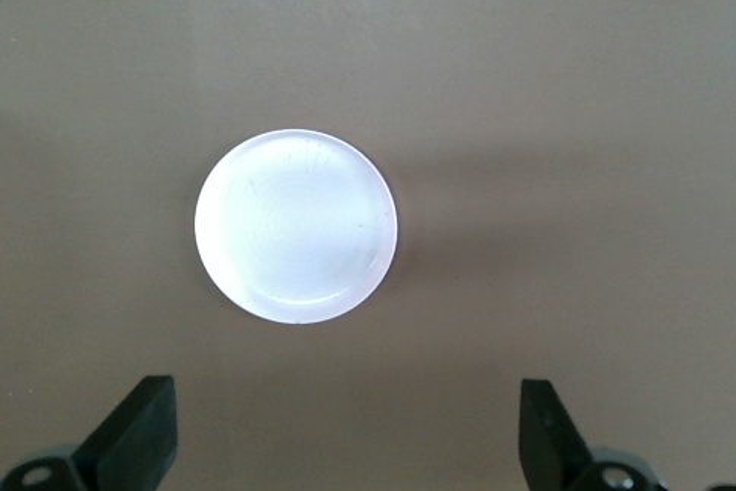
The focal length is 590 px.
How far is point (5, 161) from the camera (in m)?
0.537
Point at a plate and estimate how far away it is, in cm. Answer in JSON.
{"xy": [295, 210], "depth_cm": 55.3}
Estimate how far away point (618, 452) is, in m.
0.609
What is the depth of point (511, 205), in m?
0.560
